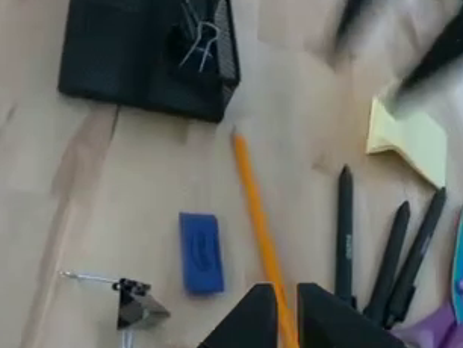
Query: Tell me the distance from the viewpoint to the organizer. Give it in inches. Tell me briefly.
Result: Measured from the camera, the organizer is 13.2 inches away.
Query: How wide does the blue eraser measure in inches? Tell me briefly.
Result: The blue eraser has a width of 0.8 inches.
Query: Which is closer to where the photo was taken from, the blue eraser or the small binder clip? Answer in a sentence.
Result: Comparing the blue eraser and the small binder clip, the smaller distance from the camera belongs to the small binder clip.
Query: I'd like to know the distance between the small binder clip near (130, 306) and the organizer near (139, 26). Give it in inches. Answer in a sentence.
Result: Measured point to point, the small binder clip and the organizer are 8.3 inches apart.
